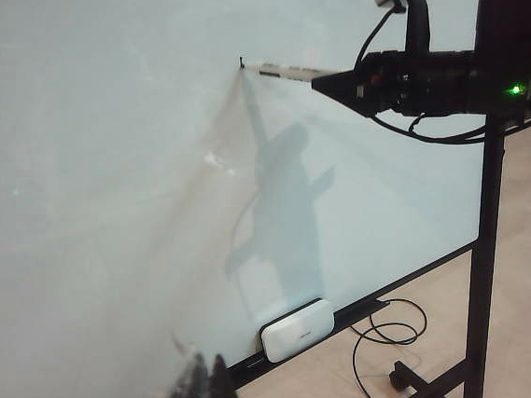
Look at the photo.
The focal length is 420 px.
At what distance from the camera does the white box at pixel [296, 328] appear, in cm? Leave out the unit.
66.8
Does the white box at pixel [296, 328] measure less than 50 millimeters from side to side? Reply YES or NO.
NO
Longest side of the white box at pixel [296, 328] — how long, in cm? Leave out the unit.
13.2
